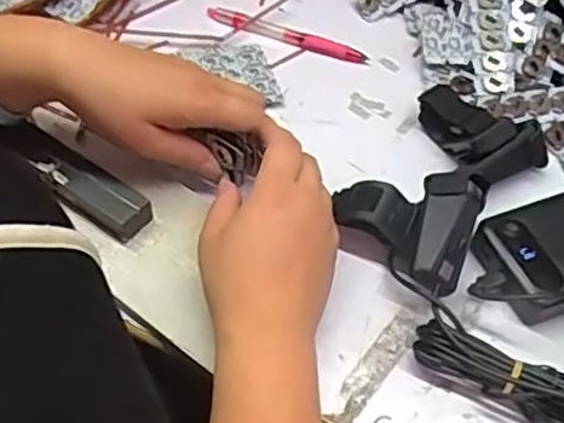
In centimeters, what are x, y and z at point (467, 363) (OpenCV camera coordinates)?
(10.5, 8.6, 39.5)

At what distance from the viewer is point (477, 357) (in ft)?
1.305

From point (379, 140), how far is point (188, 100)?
0.167 m

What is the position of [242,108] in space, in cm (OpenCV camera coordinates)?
(-2.5, -6.6, 45.9)

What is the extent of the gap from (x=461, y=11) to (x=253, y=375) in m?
0.387

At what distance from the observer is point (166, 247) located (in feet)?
1.491

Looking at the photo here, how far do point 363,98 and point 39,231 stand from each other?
320 millimetres

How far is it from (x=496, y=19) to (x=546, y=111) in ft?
0.302

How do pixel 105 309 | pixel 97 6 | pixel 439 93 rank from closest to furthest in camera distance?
1. pixel 105 309
2. pixel 439 93
3. pixel 97 6

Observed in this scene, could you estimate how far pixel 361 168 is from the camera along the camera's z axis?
1.699 ft

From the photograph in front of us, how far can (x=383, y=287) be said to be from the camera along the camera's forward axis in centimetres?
45.0

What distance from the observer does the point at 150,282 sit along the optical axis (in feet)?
1.437

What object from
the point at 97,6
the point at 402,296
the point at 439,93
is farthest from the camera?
the point at 97,6

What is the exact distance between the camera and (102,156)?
50.6 cm

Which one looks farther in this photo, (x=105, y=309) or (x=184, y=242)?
(x=184, y=242)

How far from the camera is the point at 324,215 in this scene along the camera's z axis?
0.414 meters

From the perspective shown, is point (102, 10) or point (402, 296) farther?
point (102, 10)

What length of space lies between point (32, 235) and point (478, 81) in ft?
1.266

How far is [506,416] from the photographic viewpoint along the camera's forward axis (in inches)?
15.66

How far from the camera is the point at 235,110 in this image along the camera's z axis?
45.6 centimetres

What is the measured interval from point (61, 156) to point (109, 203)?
53 millimetres

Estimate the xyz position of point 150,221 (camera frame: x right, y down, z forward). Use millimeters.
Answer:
(-85, 7, 463)

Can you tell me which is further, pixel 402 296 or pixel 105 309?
pixel 402 296
